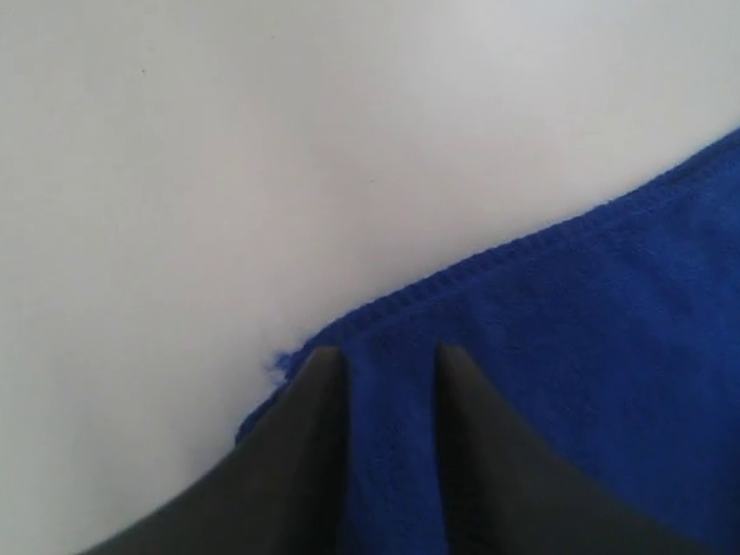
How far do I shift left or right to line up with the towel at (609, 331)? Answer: 6.3 cm to the right
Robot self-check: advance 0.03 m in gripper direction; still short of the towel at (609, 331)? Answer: yes
